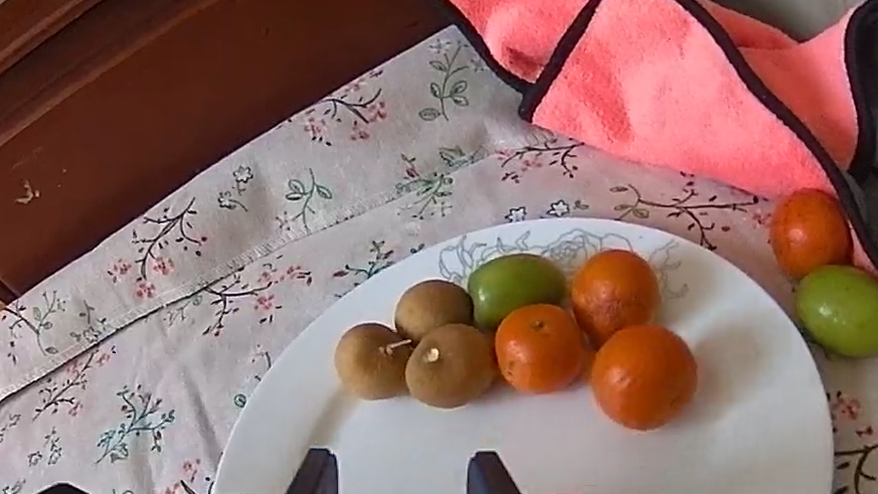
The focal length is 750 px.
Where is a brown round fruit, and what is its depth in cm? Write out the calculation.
Pixel: (453, 362)
Edge pixels: (405, 366), (495, 366)
Span in the image = 495 - 405 = 90 px
True span ≈ 3.0 cm
Distance = focal length * true span / span in the image = 750 * 3.0 / 90 = 25.0 cm
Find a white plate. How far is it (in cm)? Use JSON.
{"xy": [748, 449], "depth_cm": 20.0}
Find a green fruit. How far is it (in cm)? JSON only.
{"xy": [844, 308], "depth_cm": 20.4}
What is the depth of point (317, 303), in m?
0.335
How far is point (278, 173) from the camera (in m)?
0.367
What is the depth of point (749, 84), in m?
0.251
